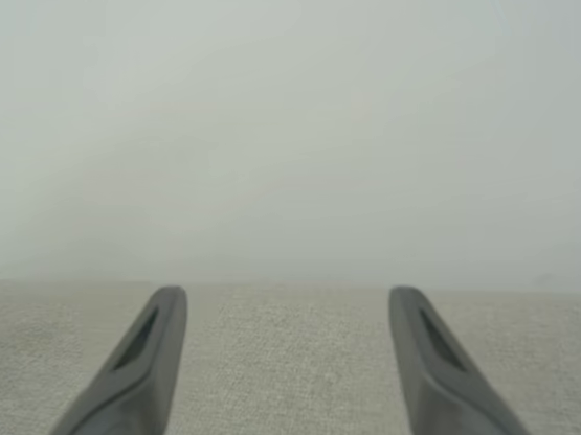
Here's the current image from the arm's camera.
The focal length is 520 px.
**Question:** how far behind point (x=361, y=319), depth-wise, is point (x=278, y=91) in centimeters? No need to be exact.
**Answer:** 20 cm

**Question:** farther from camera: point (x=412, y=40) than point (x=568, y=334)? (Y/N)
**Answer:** Y

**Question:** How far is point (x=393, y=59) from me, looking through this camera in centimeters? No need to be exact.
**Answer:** 48 cm

